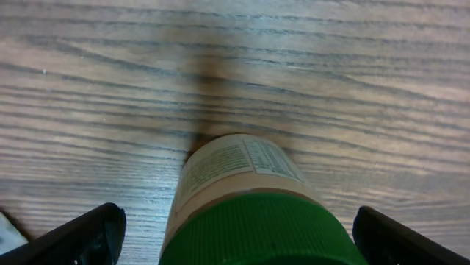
If a background remover erased everything farther away than the nearer of the green ribbed cap at (258, 230) and the beige printed label at (235, 165), would the green ribbed cap at (258, 230) be erased?
[A] no
[B] yes
=> [A] no
Judging sizes from this photo as if everything were the same distance away, would you underestimate or overestimate the size of the green ribbed cap at (258, 230) relative to the beige printed label at (235, 165)?
[A] overestimate
[B] underestimate
=> [A] overestimate
